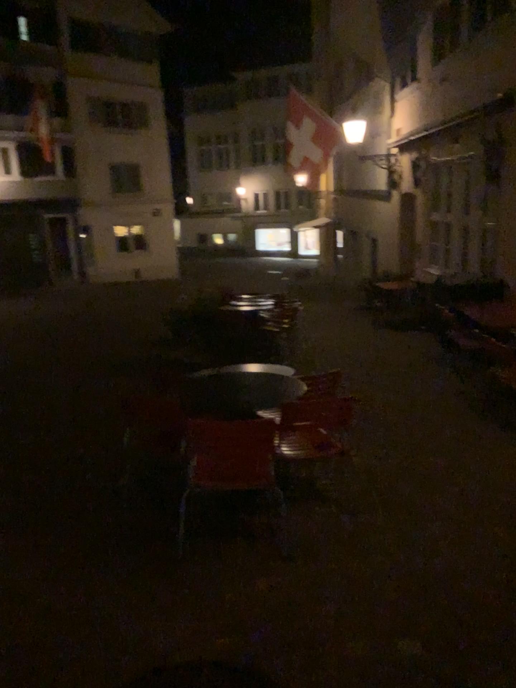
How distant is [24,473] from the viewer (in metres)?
3.92

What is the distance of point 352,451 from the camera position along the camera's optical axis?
168 inches

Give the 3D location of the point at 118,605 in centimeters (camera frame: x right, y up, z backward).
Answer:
(-60, -116, -249)

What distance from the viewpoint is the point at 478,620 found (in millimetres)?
2355

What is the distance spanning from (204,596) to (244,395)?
1.04m

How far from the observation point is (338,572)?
272cm

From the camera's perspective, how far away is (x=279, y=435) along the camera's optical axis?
124 inches

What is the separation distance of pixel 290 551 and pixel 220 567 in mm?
371

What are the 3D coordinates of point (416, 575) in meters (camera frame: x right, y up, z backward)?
(0.75, -1.11, -2.69)

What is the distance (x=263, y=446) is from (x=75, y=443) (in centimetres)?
208

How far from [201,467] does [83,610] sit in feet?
2.79

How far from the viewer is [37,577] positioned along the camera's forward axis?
271cm

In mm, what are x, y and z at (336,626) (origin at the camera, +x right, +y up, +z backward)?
(322, -1178, -2342)

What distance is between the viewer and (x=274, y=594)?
2561 millimetres

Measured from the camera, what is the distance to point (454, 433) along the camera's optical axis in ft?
14.9

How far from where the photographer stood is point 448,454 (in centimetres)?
411
